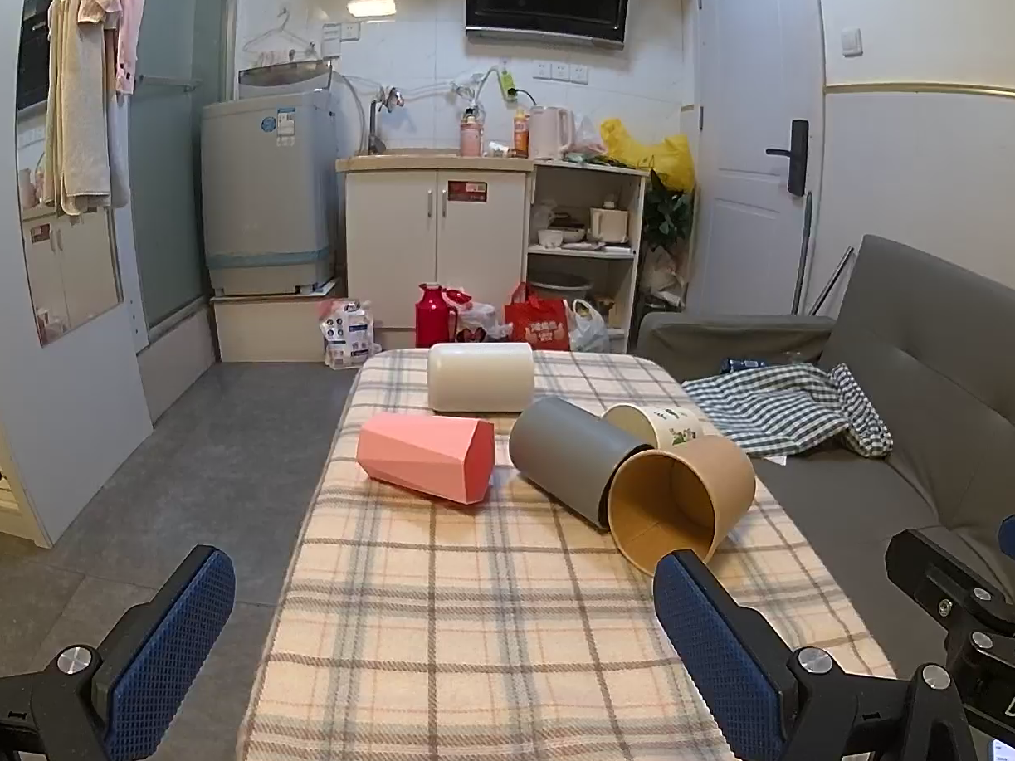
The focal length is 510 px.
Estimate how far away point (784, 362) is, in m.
1.071
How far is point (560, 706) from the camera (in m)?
0.230
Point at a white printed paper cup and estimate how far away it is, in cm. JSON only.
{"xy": [656, 423], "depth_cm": 37.8}
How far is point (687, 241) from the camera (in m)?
2.068
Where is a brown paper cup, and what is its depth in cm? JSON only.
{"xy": [683, 499], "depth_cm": 36.9}
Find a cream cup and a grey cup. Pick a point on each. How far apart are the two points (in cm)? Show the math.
Cream cup: pixel (480, 378), depth ~ 49.3 cm
Grey cup: pixel (565, 456), depth ~ 36.3 cm
Offset in the image plane ~ 8.3 cm
Depth offset = 49.3 - 36.3 = 13.0 cm
Distance = sqrt(offset in the image plane**2 + depth offset**2) = sqrt(8.3**2 + 13.0**2) = 15.4 cm
